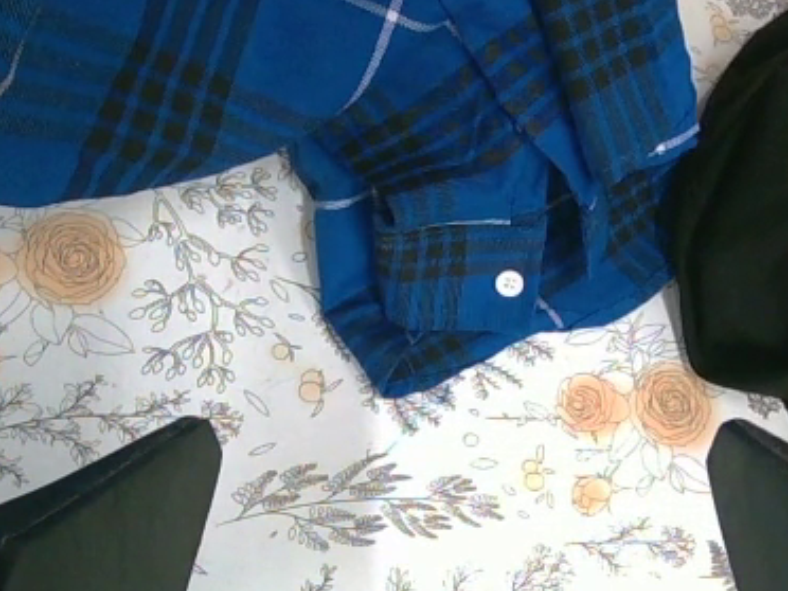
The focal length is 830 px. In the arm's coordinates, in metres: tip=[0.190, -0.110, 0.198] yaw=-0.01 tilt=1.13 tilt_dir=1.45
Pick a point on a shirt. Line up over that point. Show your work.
Shirt: at (83, 7)
Spot straight below the gripper: (354, 495)
Gap right in the image ~ -0.088 m
Gap up in the image ~ 0.115 m
Image right, in the arm's axes = (cos(yaw), sin(yaw)) = (cos(-0.01), sin(-0.01)) = (1.000, -0.010)
Image up, in the arm's axes = (-sin(yaw), cos(yaw)) = (0.010, 1.000)
Move = gap right * image right + gap up * image up = -0.088 * (1.000, -0.010) + 0.115 * (0.010, 1.000) = (-0.087, 0.116) m
Goal = tip + move = (0.190, -0.110) + (-0.087, 0.116) = (0.103, 0.006) m
Length of the move = sqrt((-0.087)**2 + 0.116**2) = 0.145 m
Lined up already (within 0.02 m)? 0.145 >= 0.02, so no
